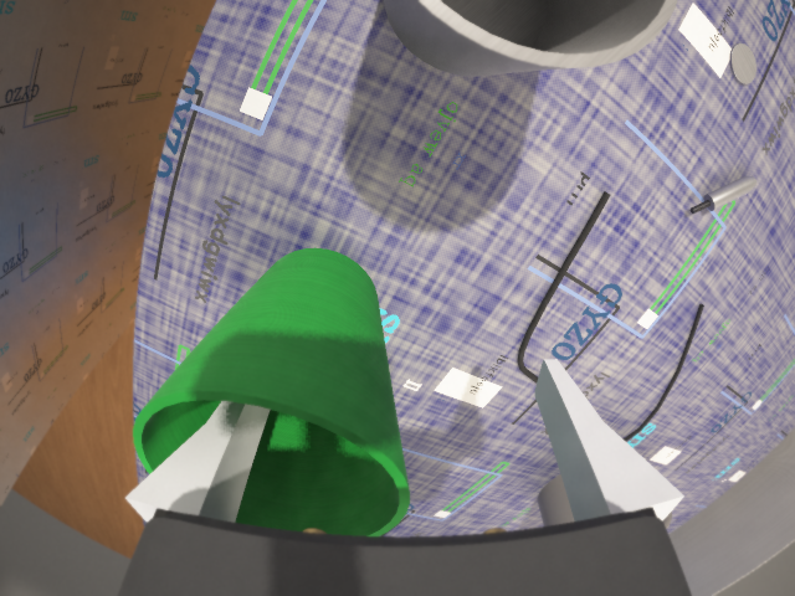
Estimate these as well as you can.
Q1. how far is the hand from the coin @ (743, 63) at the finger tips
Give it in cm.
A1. ~23.4 centimeters

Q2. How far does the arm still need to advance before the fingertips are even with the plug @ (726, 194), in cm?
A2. ~5.6 centimeters

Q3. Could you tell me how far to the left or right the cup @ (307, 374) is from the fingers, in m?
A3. Left by 0.024 meters

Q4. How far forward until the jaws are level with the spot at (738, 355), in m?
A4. ~0.068 meters

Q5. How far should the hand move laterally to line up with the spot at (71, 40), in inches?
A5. Left by 13.0 inches

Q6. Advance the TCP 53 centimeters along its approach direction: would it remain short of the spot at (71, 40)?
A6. No

